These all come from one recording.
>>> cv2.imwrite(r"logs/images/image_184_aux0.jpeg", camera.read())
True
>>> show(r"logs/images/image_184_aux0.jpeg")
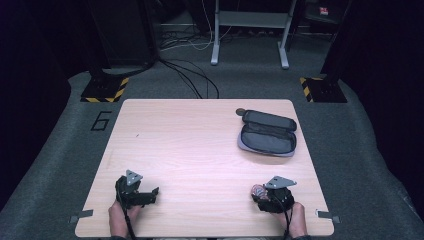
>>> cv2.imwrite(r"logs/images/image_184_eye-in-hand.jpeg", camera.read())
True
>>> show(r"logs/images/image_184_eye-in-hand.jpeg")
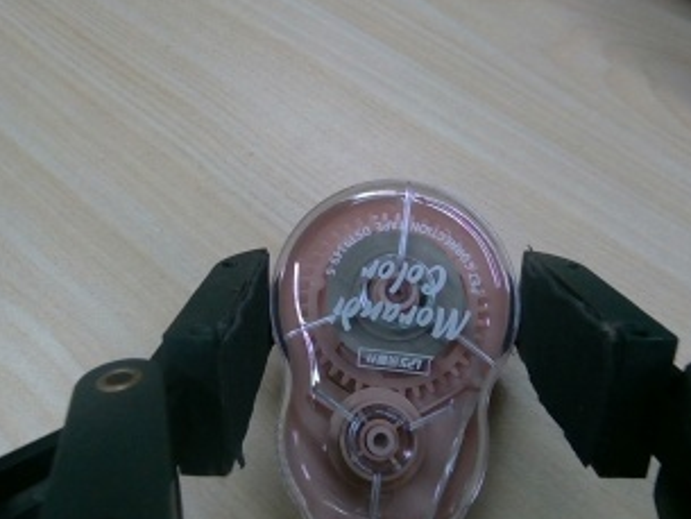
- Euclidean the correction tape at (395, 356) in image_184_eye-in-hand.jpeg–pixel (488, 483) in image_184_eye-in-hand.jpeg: 4.7 cm
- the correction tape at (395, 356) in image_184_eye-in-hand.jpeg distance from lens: 8.0 cm
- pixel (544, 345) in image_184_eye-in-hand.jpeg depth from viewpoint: 8.3 cm
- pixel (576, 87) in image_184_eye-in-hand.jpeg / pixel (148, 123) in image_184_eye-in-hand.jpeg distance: 13.4 cm
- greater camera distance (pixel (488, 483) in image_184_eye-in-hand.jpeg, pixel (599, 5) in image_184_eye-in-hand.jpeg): pixel (599, 5) in image_184_eye-in-hand.jpeg
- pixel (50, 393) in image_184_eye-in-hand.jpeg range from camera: 11.4 cm
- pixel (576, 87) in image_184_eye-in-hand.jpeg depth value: 15.4 cm
